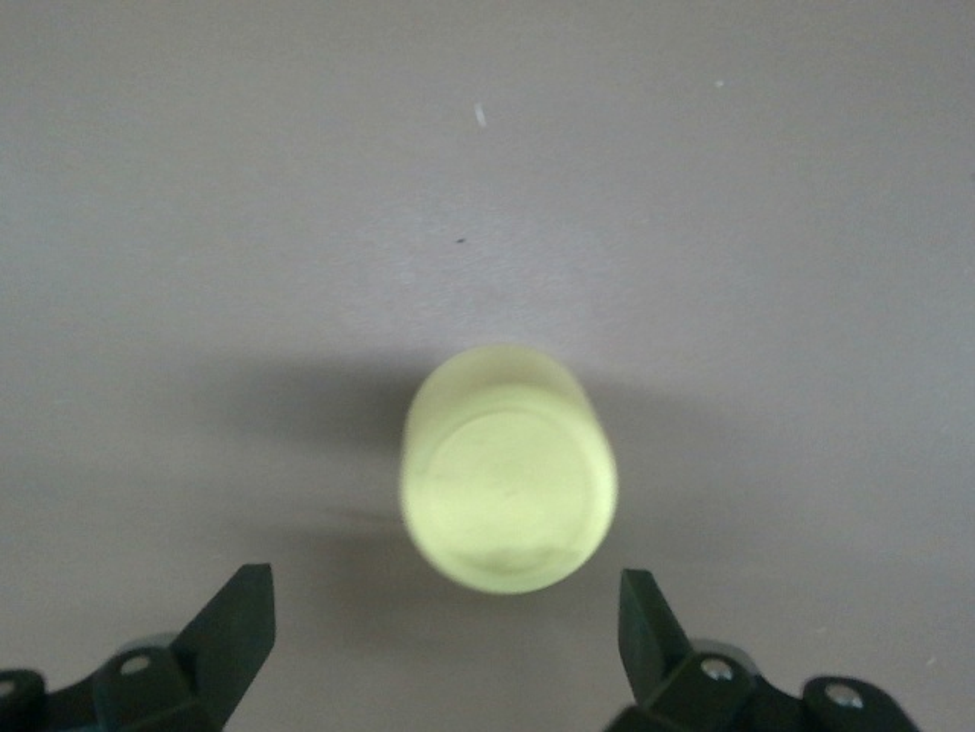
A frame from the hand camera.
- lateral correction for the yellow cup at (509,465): Right
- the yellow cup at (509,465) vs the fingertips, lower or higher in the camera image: Higher
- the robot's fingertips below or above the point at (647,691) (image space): Above
